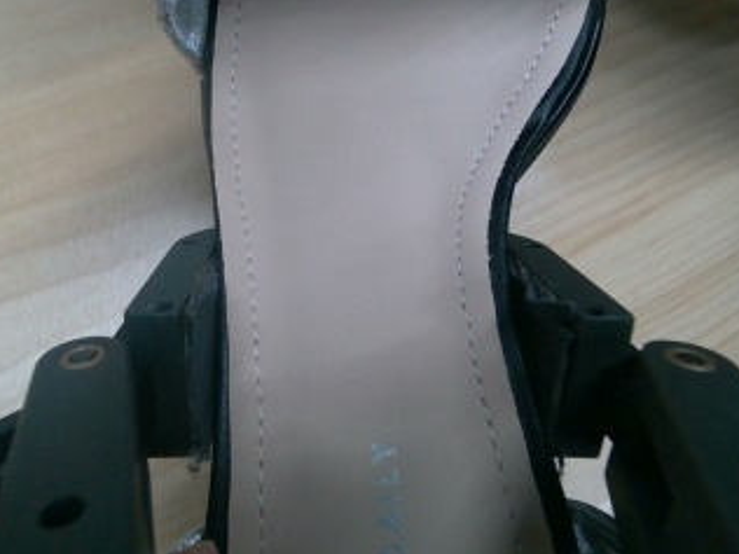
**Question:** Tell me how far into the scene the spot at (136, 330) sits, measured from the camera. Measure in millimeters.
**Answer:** ~70 millimeters

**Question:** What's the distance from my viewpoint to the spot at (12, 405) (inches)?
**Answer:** ~5.0 inches

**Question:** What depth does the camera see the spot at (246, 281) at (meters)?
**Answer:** ~0.087 meters

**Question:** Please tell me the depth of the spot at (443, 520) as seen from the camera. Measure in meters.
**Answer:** ~0.075 meters

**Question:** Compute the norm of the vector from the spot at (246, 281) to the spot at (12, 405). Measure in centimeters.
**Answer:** ~9.0 centimeters

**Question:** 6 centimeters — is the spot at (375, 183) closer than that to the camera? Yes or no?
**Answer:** No

